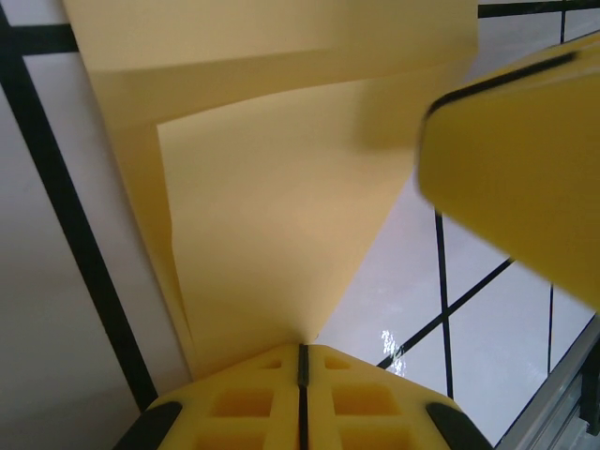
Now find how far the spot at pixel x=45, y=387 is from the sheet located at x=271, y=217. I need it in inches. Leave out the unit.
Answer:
2
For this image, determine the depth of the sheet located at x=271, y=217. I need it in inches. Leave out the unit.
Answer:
3
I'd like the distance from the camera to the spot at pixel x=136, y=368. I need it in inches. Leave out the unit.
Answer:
3
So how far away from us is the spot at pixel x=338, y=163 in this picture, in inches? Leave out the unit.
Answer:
4
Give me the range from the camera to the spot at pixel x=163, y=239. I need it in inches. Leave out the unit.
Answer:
3
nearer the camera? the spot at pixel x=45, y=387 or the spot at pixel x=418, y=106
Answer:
spot at pixel x=45, y=387
